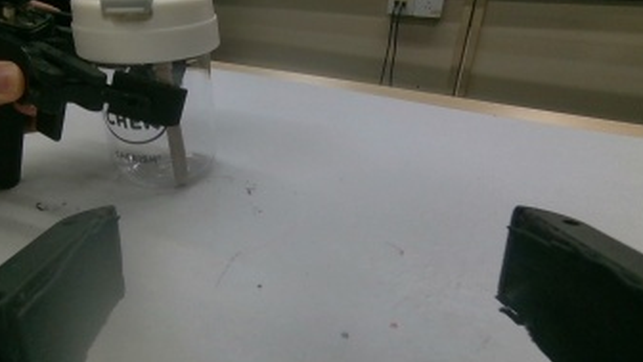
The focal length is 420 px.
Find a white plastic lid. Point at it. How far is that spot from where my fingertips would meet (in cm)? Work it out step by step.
Where the fingertips would meet: at (306, 219), depth ≈ 11.2 cm
White plastic lid: at (140, 25), depth ≈ 21.5 cm
Forward = object depth − fingertip depth = 21.5 − 11.2 = 10.3 cm
Right of the fingertips ≈ -7.8 cm
Down from the fingertips ≈ -9.4 cm
Distance = √(forward² + right² + down²) = √(10.3² + (-7.8)² + (-9.4)²) = 16.0 cm
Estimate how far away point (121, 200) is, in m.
0.27
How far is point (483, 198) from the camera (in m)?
0.27
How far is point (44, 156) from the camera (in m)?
0.32
